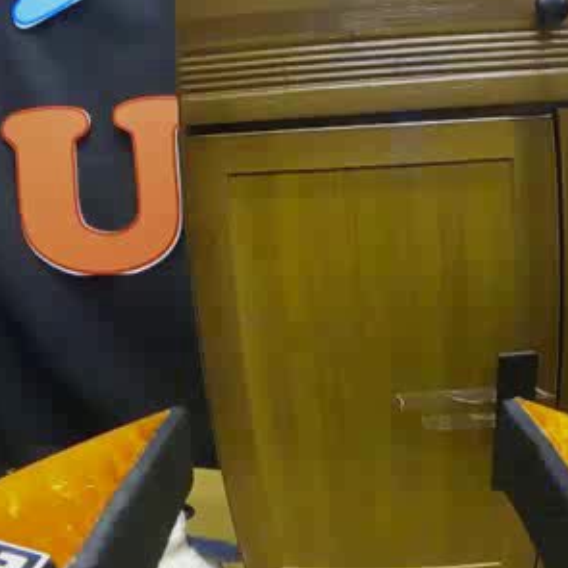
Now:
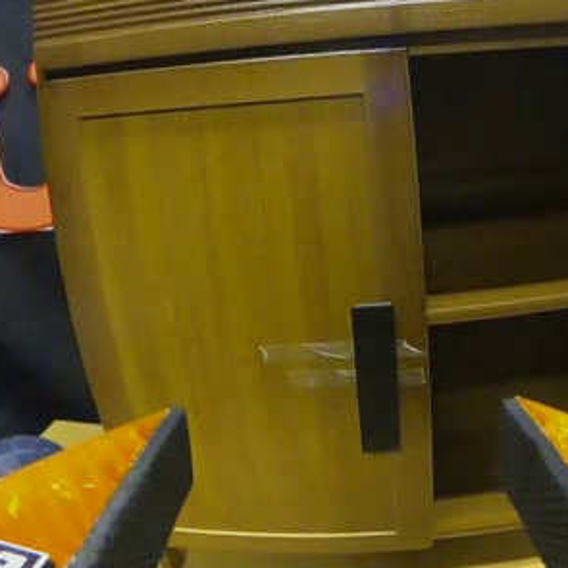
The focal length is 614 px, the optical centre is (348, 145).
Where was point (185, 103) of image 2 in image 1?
[343, 163]
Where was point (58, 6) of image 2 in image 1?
[206, 61]
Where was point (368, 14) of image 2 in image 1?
[517, 82]
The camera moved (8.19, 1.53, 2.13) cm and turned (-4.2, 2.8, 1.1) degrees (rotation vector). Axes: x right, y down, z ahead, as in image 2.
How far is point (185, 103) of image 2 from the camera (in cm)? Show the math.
Match in image 1: (343, 163)
Lens distortion: too large to triangulate
Depth ≈ 38.9 cm
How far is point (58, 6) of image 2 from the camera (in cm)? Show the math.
Match in image 1: (206, 61)
Lens distortion: too large to triangulate
Depth ≈ 38.6 cm
